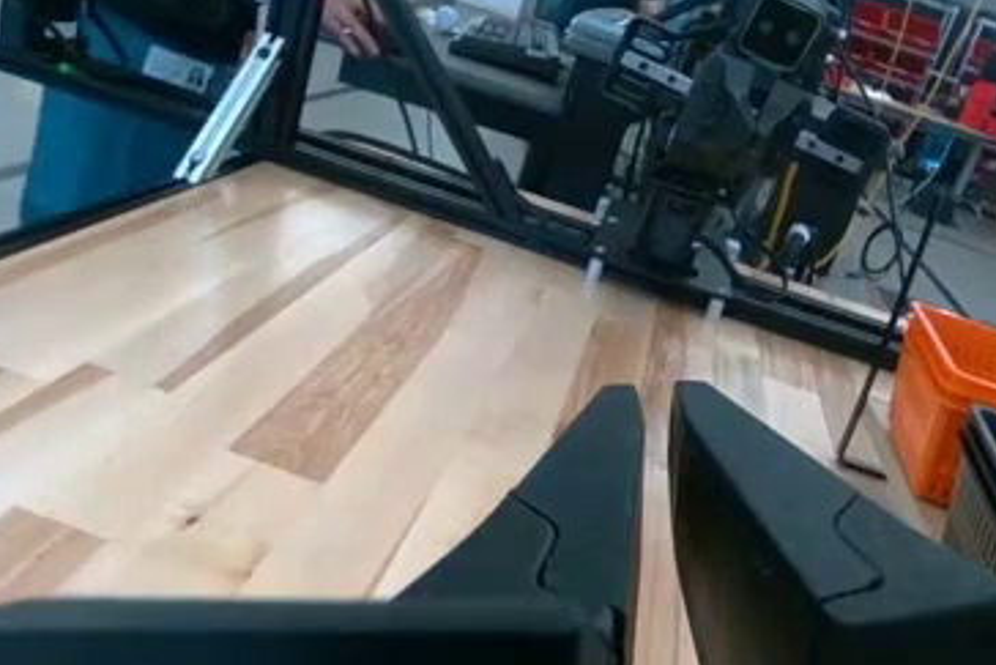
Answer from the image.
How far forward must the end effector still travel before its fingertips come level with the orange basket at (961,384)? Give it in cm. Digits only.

28.5

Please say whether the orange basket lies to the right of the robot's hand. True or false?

true

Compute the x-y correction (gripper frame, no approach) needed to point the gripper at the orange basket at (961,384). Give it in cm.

17.8 right; 14.6 down

